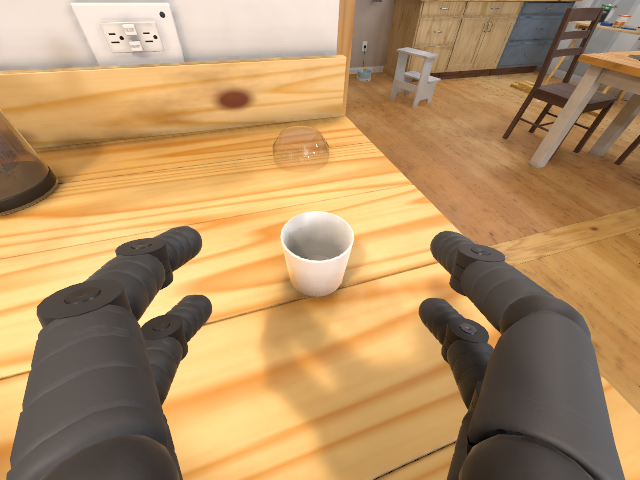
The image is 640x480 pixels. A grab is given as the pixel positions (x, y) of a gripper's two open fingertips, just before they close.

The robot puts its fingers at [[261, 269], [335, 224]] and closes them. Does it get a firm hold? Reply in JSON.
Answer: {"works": true}

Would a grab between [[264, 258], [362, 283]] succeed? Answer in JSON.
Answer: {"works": true}

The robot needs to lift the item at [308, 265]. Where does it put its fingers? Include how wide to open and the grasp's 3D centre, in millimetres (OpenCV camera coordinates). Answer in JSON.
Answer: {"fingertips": [[270, 257], [362, 260]], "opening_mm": 82, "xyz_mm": [-3, 17, 243]}

